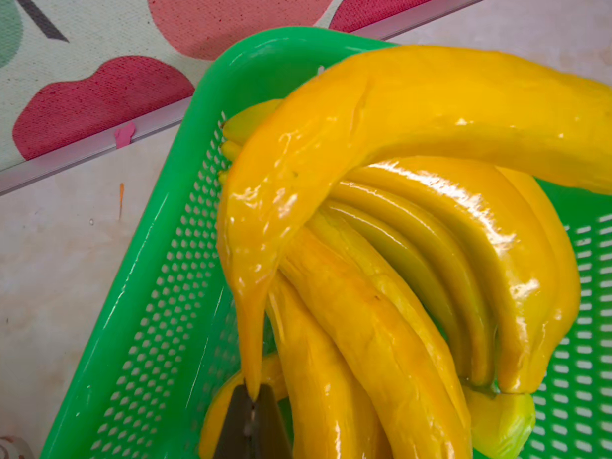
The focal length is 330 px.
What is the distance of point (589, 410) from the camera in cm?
18.8

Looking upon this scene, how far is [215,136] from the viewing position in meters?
0.204

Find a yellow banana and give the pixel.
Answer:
(453, 115)

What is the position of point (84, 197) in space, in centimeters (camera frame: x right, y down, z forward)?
(-19.7, -2.7, 26.9)

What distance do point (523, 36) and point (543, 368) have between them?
30.5 centimetres

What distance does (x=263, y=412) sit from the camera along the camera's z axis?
8.1 cm

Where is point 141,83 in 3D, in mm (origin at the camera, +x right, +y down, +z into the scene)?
(-155, -129, 288)

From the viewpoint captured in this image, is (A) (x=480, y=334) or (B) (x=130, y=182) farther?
(B) (x=130, y=182)

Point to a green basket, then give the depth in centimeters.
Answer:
(143, 280), 17.3 centimeters

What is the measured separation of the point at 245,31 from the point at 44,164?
0.747 feet

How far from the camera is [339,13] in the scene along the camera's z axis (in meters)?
0.329

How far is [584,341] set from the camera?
200 mm

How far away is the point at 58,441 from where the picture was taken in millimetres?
142

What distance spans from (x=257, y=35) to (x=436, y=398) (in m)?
0.209

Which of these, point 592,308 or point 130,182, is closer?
point 592,308

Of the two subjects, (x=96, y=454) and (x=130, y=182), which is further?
(x=130, y=182)

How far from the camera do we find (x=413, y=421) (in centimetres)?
14.6

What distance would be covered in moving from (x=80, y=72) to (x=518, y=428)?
0.366 metres

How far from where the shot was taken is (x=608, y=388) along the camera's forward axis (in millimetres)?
185
